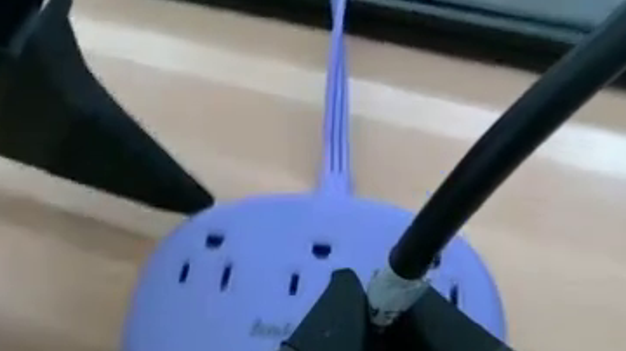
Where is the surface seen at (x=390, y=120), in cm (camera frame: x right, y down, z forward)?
(3.4, -2.4, 25.1)

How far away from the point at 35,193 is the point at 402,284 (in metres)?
0.194

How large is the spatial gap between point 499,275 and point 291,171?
92 millimetres

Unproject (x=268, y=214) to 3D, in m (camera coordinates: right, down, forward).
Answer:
(-0.014, 0.012, 0.174)

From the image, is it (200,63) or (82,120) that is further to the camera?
(200,63)

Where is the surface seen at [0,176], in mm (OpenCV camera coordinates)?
(-130, 1, 236)

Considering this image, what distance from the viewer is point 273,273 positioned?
161mm

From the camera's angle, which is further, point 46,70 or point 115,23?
point 115,23

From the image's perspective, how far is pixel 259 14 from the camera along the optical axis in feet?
1.001

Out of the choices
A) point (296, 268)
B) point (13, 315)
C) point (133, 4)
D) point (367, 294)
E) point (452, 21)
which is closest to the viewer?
point (367, 294)

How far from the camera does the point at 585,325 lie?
0.183 metres

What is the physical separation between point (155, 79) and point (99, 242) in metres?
0.095

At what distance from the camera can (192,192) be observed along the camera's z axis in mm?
204

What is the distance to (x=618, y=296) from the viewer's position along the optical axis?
0.190m

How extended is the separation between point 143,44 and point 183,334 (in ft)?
0.617

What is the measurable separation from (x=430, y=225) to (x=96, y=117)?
13.9 centimetres

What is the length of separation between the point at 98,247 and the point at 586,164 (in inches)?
7.73

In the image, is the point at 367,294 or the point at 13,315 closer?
the point at 367,294

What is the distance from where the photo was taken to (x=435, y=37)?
0.933 ft

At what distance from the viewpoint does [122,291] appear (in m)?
0.199

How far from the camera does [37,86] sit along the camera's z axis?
175mm

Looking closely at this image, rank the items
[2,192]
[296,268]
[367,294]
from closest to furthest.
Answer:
[367,294] < [296,268] < [2,192]

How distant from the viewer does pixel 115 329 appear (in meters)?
0.190
